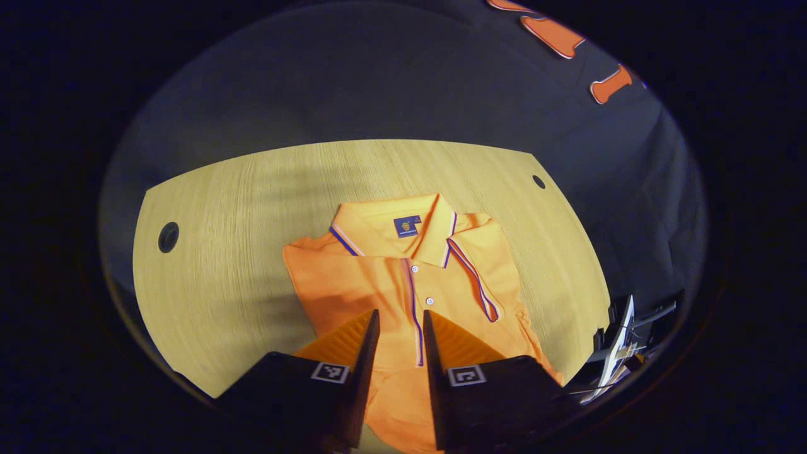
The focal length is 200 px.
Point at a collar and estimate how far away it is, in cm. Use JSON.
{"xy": [365, 243], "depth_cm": 24.1}
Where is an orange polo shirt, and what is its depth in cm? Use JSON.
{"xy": [410, 257], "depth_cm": 25.0}
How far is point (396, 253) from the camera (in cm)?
24.5
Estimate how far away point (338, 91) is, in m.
0.21
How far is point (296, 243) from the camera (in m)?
0.22
